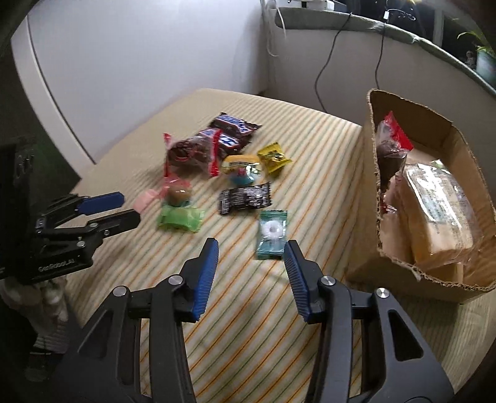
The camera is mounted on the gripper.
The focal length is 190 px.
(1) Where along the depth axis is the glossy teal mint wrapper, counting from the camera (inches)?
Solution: Roughly 6.3 in from the viewpoint.
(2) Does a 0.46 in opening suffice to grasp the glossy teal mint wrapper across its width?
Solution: No.
